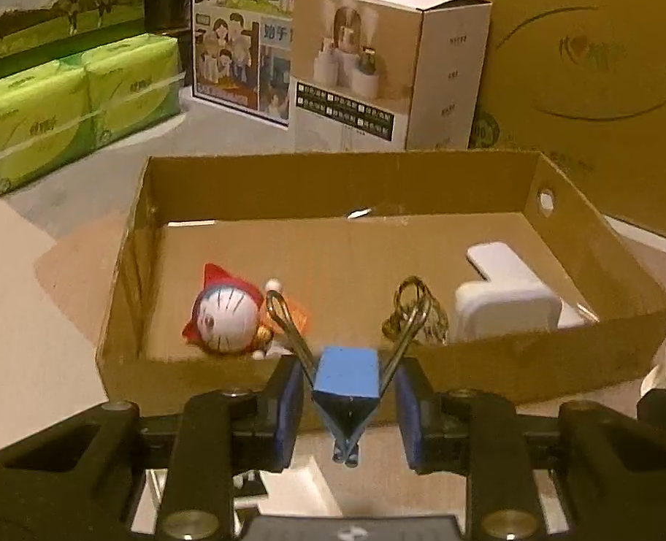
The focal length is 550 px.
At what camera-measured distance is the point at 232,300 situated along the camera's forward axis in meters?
0.30

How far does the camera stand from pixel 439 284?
1.291ft

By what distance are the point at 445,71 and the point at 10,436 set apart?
415mm

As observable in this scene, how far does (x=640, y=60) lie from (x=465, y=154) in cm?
18.7

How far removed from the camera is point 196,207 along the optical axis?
422 millimetres

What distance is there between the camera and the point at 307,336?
0.34 metres

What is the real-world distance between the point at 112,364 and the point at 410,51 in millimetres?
302

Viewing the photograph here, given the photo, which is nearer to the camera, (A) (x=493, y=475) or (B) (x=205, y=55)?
(A) (x=493, y=475)

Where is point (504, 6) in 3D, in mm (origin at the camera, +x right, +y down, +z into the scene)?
(159, -244, 446)

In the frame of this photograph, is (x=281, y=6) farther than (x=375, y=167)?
Yes

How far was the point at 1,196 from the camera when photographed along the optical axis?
1.472 feet

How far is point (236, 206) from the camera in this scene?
0.43 meters

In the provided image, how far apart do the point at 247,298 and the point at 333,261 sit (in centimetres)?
11.3

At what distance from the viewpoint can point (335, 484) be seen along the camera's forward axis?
0.26 metres

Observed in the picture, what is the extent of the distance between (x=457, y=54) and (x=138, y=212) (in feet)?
0.95

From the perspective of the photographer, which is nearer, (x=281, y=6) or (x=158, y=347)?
(x=158, y=347)

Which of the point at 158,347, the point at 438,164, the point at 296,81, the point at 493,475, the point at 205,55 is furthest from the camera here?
the point at 205,55

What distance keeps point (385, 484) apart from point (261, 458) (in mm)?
180

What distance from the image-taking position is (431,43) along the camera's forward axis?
392 mm

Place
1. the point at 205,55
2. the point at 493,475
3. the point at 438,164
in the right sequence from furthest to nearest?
the point at 205,55, the point at 438,164, the point at 493,475

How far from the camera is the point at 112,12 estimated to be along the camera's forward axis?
0.53 m

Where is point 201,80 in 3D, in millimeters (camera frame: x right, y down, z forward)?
(-165, -235, 638)

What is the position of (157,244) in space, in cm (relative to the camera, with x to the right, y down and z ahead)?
(-13.5, -1.9, 40.4)
